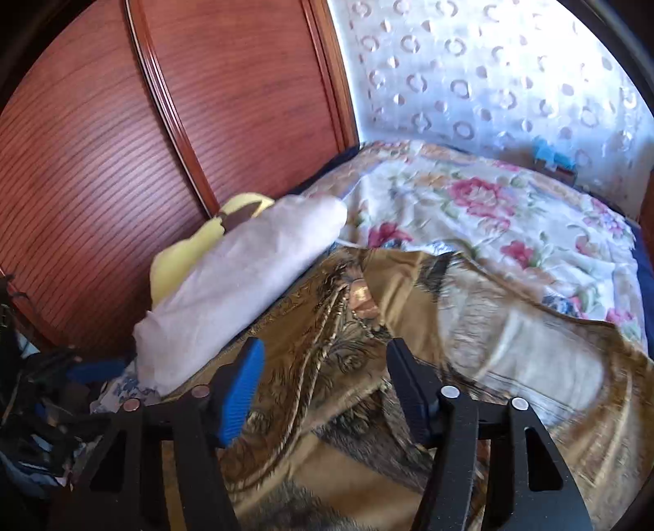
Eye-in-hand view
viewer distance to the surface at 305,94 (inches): 31.4
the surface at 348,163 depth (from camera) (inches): 38.8
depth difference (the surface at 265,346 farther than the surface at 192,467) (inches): 6.4
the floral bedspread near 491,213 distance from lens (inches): 26.5
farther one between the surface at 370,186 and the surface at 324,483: surface at 370,186
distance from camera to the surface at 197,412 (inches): 2.5
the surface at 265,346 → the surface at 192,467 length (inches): 6.5
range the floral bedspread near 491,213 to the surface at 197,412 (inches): 34.5
